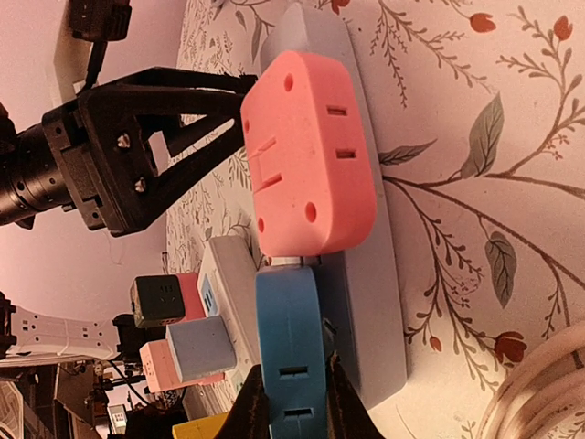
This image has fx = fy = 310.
Relative to the camera, the pink plug at (311, 155) sits at a depth of 8.1 cm.
From the camera's viewpoint, the closer of the strip at (366, 274) and the blue plug at (289, 338) is the blue plug.
In camera coordinates, the point at (122, 86) has a depth of 11.0 cm.
